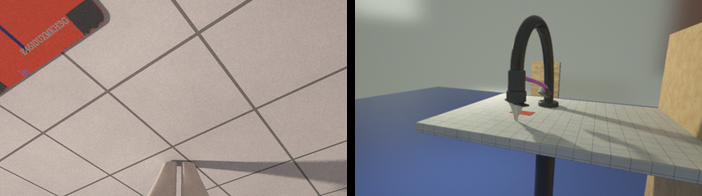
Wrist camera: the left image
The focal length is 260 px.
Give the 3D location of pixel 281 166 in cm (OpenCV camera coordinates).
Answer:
(5.1, 3.2, 12.6)

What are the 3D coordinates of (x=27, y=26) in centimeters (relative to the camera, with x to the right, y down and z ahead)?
(-4.4, -2.2, 8.0)

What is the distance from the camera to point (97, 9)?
0.249 feet

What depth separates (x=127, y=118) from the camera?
106 millimetres

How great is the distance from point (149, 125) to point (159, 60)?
32mm

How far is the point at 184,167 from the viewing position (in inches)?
4.76

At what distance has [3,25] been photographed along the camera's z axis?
8.0 centimetres

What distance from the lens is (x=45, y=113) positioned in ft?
0.35

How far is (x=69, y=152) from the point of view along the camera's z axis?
12.3cm

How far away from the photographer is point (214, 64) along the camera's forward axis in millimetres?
89

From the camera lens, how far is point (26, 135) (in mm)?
115

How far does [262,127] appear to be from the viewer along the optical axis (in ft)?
0.36

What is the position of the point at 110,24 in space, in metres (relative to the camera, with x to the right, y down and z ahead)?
(-0.019, -0.022, 0.080)
